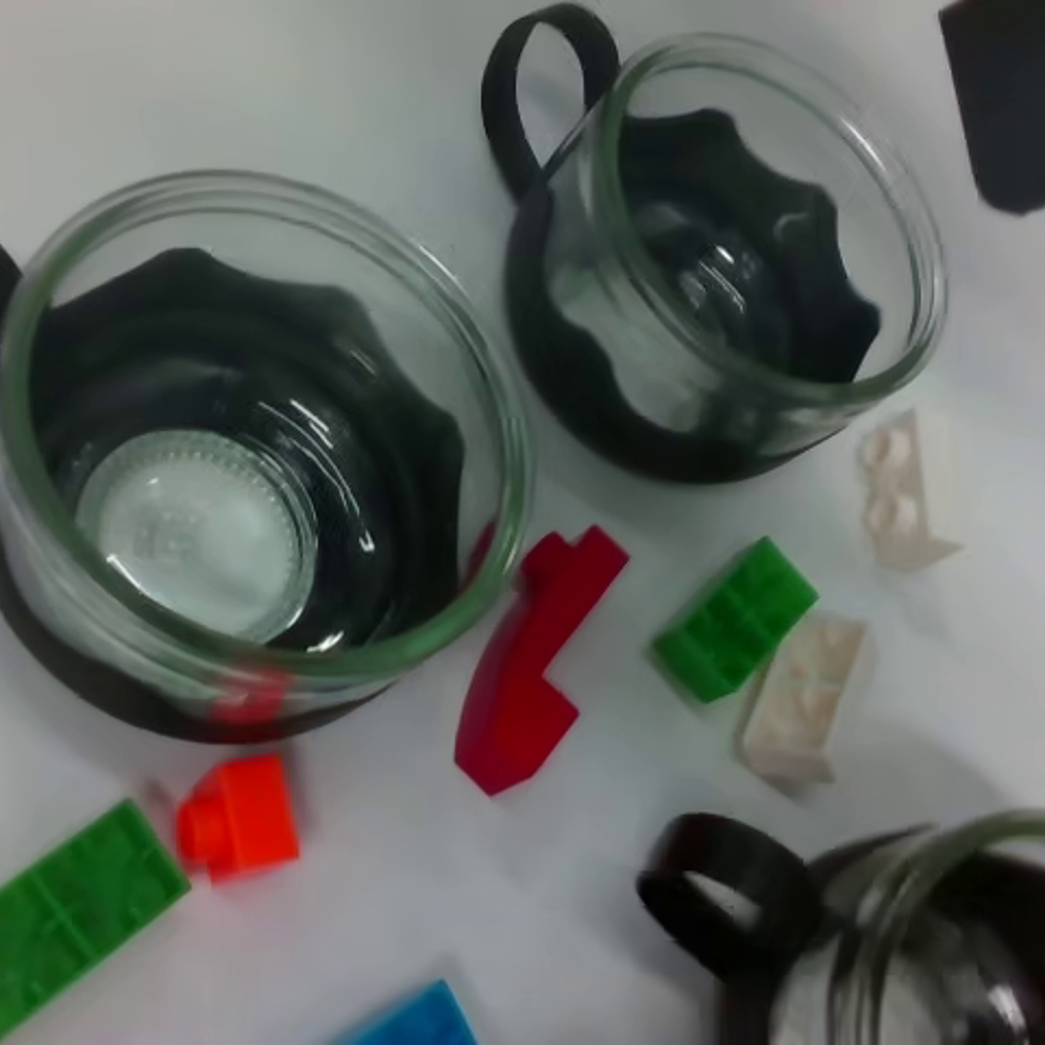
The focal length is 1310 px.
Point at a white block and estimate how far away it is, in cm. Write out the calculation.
Position in the image: (906, 456)
Opposite edges: (902, 417), (917, 569)
Size in the image = √((917 - 902)² + (569 - 417)²) = 153 px
Physical size ≈ 3.5 cm
Depth = focal length · physical size / size in the image = 1310 · 3.5 / 153 = 30.0 cm
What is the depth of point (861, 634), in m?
0.261
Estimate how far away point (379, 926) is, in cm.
20.9
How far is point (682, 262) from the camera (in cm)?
27.6
